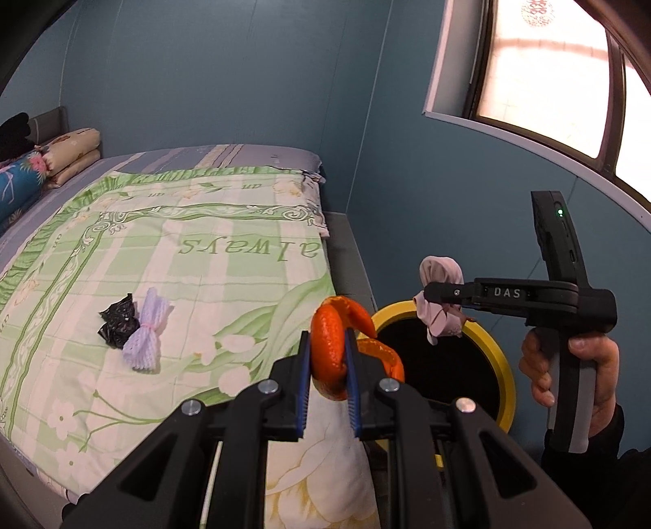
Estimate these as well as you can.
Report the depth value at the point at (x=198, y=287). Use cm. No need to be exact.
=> 44 centimeters
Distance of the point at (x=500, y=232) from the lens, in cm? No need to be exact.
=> 45 centimeters
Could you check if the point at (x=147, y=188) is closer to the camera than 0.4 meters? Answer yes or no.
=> no
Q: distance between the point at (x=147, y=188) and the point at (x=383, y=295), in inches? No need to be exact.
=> 43 inches
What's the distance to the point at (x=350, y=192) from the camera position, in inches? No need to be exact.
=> 69 inches
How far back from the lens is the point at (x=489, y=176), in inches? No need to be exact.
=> 19 inches
